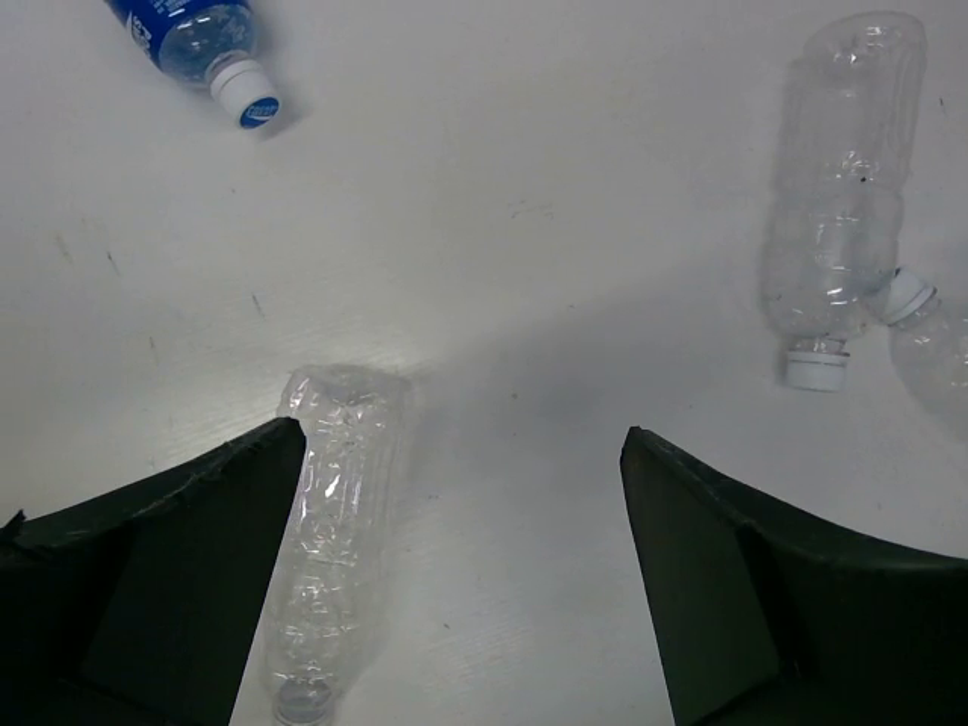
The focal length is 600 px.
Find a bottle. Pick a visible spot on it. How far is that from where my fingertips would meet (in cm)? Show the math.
Where the fingertips would meet: at (459, 435), depth ~ 14.9 cm
Bottle: at (855, 82), depth ~ 37.6 cm
Ahead = object depth - fingertip depth = 37.6 - 14.9 = 22.7 cm
Right of the fingertips ~ 24.4 cm
Down from the fingertips ~ -20.0 cm
Total distance = sqrt(ahead**2 + right**2 + down**2) = sqrt(22.7**2 + 24.4**2 + (-20.0)**2) = 38.9 cm
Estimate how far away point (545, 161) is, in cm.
35.7
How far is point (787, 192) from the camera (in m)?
0.371
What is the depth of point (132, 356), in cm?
33.1
